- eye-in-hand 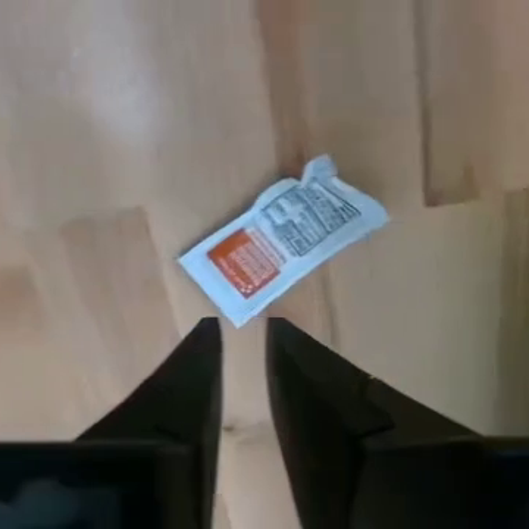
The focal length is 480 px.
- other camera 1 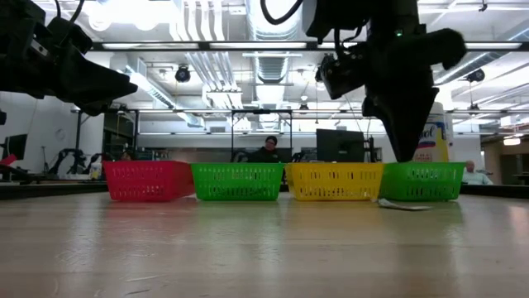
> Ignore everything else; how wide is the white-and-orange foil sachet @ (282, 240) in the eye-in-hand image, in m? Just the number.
0.03
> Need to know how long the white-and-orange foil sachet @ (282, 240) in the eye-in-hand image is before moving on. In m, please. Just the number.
0.06
